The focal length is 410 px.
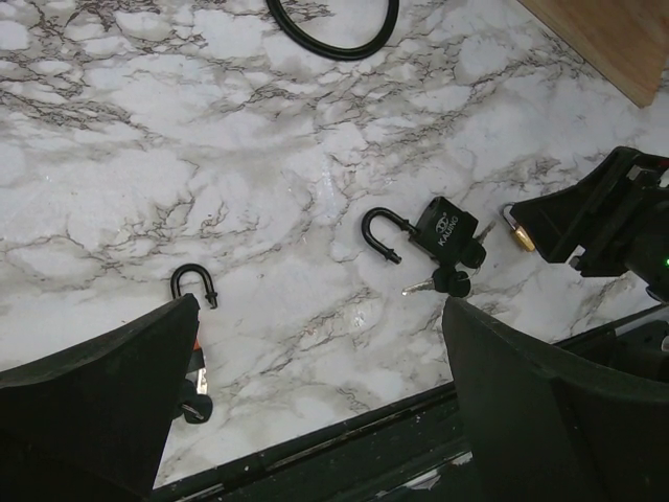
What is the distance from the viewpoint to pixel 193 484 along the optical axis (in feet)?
1.10

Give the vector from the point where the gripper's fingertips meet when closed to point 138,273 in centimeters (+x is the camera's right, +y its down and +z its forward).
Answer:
(-15.1, -0.5, 17.3)

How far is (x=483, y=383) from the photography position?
0.11m

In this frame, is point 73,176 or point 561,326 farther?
point 561,326

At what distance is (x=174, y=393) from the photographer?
12.9cm

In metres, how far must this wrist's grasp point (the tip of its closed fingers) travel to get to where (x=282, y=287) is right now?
0.22

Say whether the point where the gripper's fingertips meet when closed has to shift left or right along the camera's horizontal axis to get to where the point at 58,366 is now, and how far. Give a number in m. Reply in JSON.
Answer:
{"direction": "left", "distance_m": 0.052}

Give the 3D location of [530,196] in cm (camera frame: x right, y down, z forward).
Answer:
(22.0, -6.8, 46.4)

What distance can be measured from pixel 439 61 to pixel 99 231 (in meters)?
0.36

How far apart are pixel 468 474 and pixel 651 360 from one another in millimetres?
245

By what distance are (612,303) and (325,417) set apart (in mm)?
392

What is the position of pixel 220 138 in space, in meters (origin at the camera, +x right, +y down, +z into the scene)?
(-0.099, -0.099, 0.344)

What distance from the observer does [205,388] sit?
1.108ft

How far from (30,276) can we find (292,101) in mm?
249

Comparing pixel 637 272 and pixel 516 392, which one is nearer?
pixel 516 392

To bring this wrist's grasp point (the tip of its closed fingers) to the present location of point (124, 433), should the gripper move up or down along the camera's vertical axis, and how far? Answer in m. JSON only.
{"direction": "down", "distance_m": 0.025}

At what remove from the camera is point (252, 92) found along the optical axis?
0.35 meters

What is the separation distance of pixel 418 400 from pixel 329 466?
4.26 inches

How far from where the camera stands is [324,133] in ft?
1.24

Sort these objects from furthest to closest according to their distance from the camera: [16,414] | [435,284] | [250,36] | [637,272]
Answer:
[435,284], [250,36], [637,272], [16,414]

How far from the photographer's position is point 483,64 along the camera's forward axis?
441mm

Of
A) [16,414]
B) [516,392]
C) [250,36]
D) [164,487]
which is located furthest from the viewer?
[250,36]

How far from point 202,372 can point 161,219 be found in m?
0.13

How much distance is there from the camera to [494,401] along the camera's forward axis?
0.336ft

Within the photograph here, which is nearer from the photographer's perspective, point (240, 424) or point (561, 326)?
point (240, 424)

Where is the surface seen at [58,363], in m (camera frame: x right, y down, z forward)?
(-0.059, 0.023, 0.086)

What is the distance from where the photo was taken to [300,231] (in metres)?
0.37
